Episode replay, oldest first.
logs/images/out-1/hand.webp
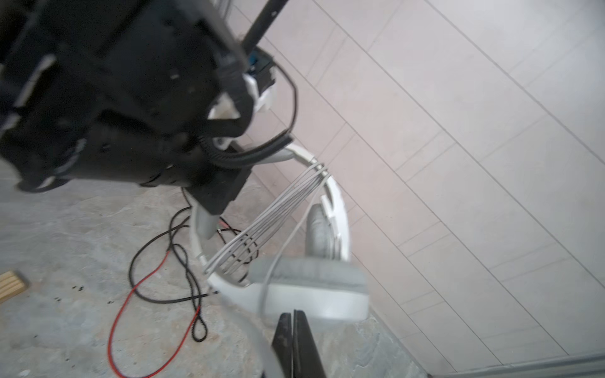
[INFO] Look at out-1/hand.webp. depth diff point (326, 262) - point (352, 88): -34.8 centimeters
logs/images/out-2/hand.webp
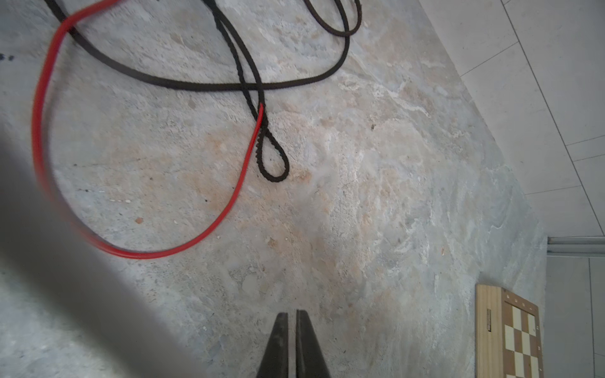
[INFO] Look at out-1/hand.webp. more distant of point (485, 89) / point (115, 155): Point (485, 89)
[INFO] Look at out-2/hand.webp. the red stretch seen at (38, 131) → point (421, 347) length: 35.2 centimeters
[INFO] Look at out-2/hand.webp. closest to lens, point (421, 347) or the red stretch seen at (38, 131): The red stretch seen at (38, 131)
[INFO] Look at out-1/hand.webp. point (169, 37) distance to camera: 10.0 centimeters
